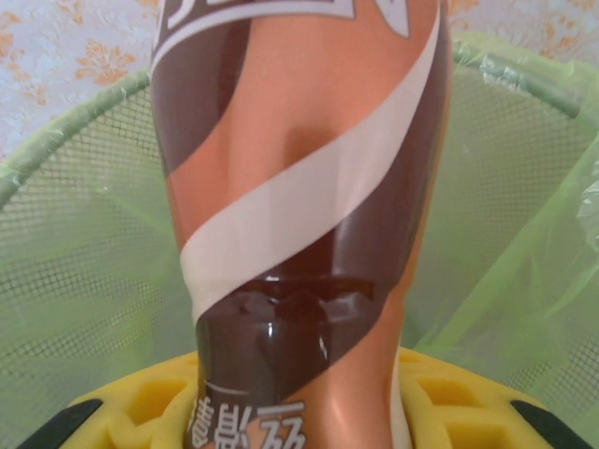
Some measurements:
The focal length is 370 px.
<question>Must the lime-green lined bin near (83, 243) travel right to line up horizontally with the gripper, which stays where it is?</question>
<answer>Yes</answer>
<question>Does the gripper undershoot the lime-green lined bin near (83, 243) with its fingertips when it advances 40 mm in its pointing direction?</question>
<answer>Yes</answer>
<question>Left or right: which way does the brown-labelled bottle travel to reach the lime-green lined bin near (83, 243) in this shot?</question>
<answer>left</answer>
